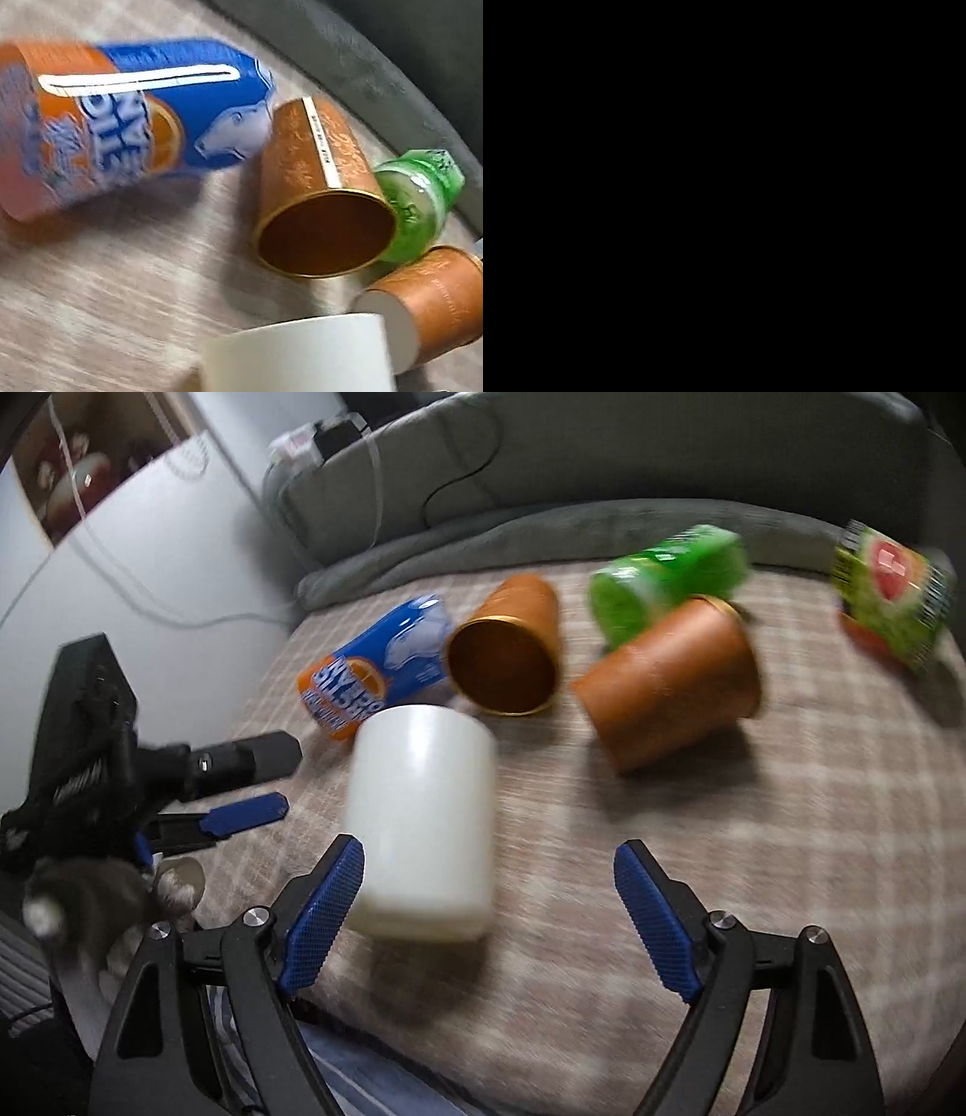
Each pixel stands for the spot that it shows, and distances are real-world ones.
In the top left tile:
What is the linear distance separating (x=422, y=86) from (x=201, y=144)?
310mm

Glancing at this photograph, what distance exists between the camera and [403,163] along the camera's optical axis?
0.942ft

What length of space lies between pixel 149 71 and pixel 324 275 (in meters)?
0.149

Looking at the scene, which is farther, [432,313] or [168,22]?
[168,22]

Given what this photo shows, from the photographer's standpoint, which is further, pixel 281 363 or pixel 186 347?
pixel 186 347

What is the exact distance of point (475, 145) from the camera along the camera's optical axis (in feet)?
1.483

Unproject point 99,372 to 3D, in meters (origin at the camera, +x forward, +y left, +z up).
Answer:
(0.155, 0.054, -0.065)

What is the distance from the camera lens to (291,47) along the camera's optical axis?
0.353 metres

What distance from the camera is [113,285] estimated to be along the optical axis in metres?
0.178

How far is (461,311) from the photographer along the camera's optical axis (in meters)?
0.238

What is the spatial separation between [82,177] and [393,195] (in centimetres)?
19.9

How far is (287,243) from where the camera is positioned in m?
0.247

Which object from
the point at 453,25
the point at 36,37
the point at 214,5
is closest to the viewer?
the point at 36,37

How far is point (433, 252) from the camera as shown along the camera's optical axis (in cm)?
27.9

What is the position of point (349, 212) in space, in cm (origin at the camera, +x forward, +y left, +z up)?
(24.4, -5.9, -0.8)

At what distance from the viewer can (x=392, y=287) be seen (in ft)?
0.772

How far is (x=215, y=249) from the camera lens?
0.728 feet

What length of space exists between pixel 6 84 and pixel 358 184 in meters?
0.151

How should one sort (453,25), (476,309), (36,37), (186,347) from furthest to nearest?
1. (453,25)
2. (476,309)
3. (36,37)
4. (186,347)

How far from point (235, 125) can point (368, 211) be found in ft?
0.293

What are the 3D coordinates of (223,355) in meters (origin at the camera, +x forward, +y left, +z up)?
(0.149, 0.006, -0.054)

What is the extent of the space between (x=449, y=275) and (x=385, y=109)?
0.182 meters

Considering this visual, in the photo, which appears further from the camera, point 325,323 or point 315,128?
point 315,128
